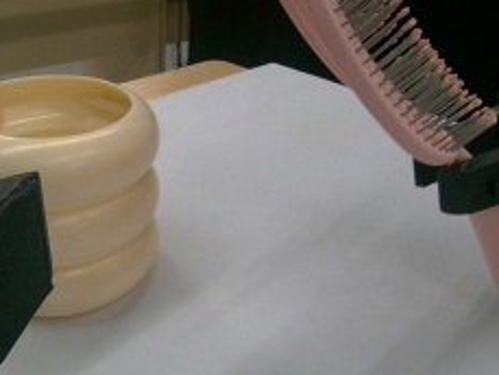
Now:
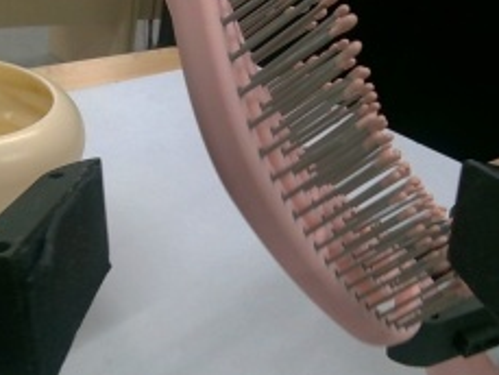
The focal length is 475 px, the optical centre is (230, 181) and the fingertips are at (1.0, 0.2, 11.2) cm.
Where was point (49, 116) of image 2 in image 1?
[127, 116]
